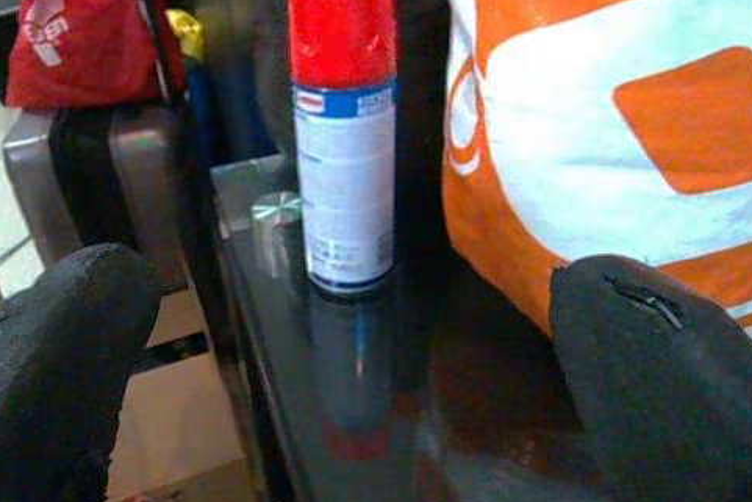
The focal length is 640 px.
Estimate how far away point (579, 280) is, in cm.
9.2
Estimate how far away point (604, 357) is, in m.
0.084
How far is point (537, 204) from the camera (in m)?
0.296
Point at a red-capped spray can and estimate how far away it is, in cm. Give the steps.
Pixel: (343, 127)
Edge pixels: (295, 131), (395, 128)
Size in the image = √((395 − 295)² + (131 − 128)²) = 100 px
Actual size ≈ 5.8 cm
Depth = focal length × actual size / size in the image = 640 × 5.8 / 100 = 37.1 cm
